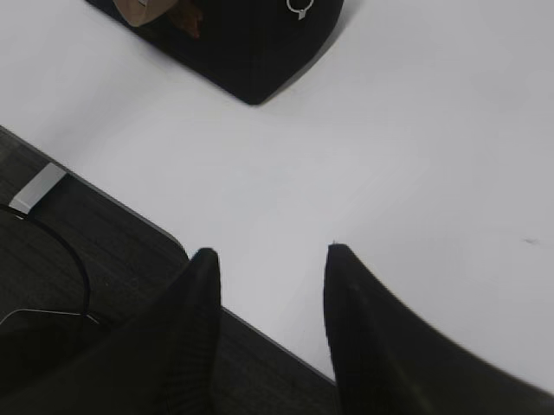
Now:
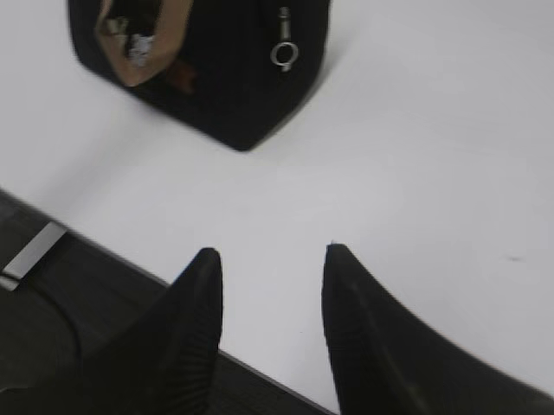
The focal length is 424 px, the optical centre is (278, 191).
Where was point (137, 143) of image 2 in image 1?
[140, 89]
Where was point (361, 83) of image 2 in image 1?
[384, 33]
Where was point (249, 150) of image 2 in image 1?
[260, 104]
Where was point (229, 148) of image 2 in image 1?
[238, 100]
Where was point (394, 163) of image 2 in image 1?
[412, 126]
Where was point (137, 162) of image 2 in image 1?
[139, 110]
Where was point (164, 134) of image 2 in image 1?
[168, 80]
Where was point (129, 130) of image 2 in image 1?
[132, 74]
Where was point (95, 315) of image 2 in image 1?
[102, 249]
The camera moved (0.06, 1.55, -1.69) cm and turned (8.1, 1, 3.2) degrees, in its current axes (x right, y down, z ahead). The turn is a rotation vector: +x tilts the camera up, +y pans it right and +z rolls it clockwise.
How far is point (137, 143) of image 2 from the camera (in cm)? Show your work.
Match in image 1: (140, 89)
Lens distortion: small
Corrected for the turn = (140, 89) rotated by (-8.1, -1, -3.2) degrees = (131, 158)
Shift in y = 158 - 143 = 15 px
Pixels from centre = 158 - 191 = -33 px
Depth = (focal length · move down - pixels from centre · move ahead) / shift = (424 · 1.55 - (-33) · (-1.69)) / 15 = (657.2 - 55.77) / 15 = 601.43 / 15 = 40.1 cm
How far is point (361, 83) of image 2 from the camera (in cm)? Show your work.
Match in image 1: (384, 33)
Lens distortion: small
Corrected for the turn = (384, 33) rotated by (-8.1, -1, -3.2) degrees = (365, 94)
Shift in y = 94 - 83 = 11 px
Pixels from centre = 94 - 191 = -97 px
Depth = (focal length · move down - pixels from centre · move ahead) / shift = (424 · 1.55 - (-97) · (-1.69)) / 11 = (657.2 - 163.93) / 11 = 493.27 / 11 = 44.8 cm
